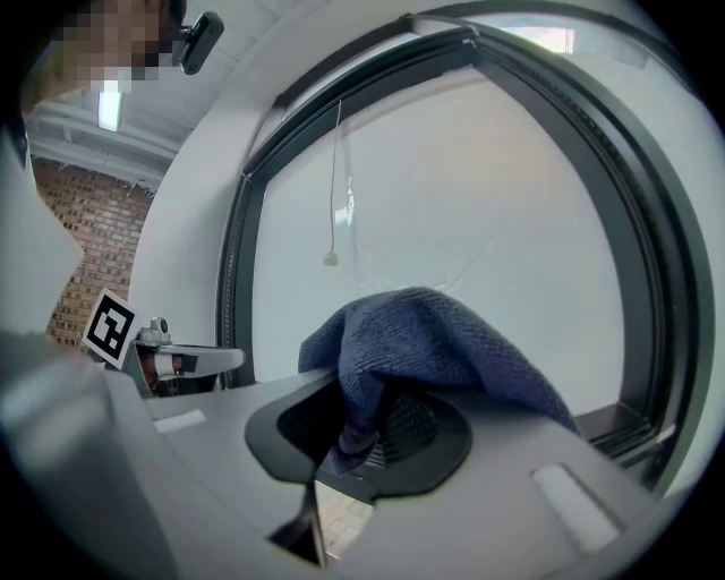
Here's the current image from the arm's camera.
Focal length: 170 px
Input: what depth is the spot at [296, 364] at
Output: about 0.342m
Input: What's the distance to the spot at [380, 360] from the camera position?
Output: about 0.072m
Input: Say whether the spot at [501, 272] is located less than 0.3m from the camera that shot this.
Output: yes
